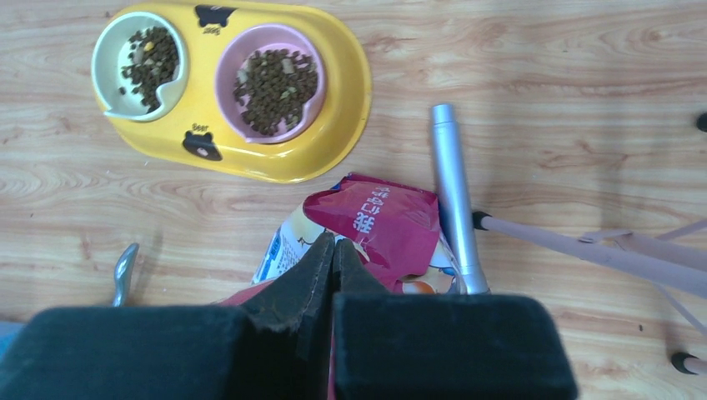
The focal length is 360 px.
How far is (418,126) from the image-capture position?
409 millimetres

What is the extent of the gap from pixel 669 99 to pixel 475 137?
18.9cm

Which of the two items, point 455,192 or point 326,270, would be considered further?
point 455,192

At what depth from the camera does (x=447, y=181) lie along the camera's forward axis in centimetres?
37.8

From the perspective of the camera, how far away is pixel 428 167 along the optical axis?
0.41m

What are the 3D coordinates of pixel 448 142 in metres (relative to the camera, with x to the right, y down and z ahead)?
(0.103, -0.057, 0.372)

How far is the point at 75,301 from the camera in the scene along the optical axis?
0.52 metres

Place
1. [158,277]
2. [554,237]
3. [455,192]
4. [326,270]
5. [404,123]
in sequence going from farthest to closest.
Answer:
1. [158,277]
2. [404,123]
3. [455,192]
4. [554,237]
5. [326,270]

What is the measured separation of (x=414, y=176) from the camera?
0.41 m

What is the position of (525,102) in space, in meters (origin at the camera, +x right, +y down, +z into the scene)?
(0.190, -0.103, 0.384)

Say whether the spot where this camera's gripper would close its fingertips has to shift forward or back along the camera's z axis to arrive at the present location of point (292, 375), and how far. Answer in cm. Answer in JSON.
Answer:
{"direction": "back", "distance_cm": 9.1}

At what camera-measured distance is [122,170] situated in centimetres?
49.4

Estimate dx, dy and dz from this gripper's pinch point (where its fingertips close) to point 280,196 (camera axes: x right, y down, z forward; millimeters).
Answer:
(-80, -20, 298)

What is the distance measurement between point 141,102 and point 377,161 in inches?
12.17

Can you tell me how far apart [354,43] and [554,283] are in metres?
0.35

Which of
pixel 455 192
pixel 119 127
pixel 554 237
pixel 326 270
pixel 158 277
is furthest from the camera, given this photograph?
pixel 158 277

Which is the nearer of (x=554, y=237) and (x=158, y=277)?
(x=554, y=237)

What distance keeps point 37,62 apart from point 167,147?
26.9cm

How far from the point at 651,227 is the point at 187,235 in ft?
1.77

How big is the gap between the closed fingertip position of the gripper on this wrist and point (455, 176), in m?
0.26

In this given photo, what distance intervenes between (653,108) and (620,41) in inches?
3.01

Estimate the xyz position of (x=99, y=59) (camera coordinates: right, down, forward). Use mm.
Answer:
(-309, -171, 438)

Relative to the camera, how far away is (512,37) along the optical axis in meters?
0.38

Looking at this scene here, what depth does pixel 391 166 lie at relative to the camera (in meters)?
0.42

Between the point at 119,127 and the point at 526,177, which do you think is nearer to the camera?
the point at 526,177

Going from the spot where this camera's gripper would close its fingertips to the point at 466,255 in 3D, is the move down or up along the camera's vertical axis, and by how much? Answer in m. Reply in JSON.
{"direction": "down", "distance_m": 0.042}

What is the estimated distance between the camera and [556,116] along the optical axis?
0.38m
